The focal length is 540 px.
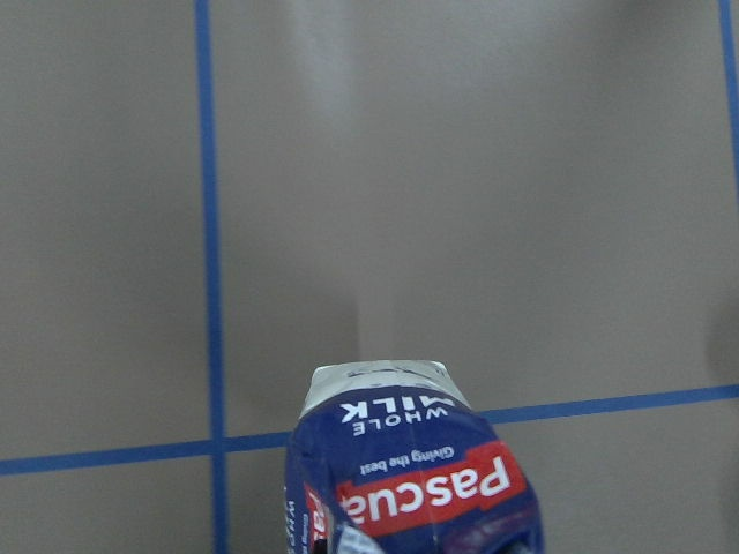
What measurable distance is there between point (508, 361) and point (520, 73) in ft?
0.693

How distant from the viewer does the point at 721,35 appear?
0.416m

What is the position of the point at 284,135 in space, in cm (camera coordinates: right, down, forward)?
(-6.0, -10.1, 37.4)

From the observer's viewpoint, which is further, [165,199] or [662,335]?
[662,335]

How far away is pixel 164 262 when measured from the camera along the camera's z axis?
1.185 feet

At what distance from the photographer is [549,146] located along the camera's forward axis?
395 millimetres

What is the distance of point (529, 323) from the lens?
0.388 m

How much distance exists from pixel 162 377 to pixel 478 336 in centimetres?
21.9

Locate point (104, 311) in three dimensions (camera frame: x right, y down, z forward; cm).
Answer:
(-17.6, 2.0, 35.6)

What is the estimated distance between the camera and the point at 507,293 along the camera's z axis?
15.24 inches

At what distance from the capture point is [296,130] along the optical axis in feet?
1.230

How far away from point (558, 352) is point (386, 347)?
0.414 ft

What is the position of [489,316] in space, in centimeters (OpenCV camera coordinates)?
(8.5, 2.6, 38.5)

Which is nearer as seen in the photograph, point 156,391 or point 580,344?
point 156,391

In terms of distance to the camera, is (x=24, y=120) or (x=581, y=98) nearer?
(x=24, y=120)

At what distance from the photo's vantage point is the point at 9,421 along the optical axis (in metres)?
0.346

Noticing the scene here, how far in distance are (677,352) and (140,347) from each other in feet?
1.262

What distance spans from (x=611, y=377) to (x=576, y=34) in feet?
0.844

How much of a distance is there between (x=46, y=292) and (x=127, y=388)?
3.23 inches

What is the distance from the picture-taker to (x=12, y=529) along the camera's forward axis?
343 millimetres

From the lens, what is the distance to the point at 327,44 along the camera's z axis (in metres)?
0.380
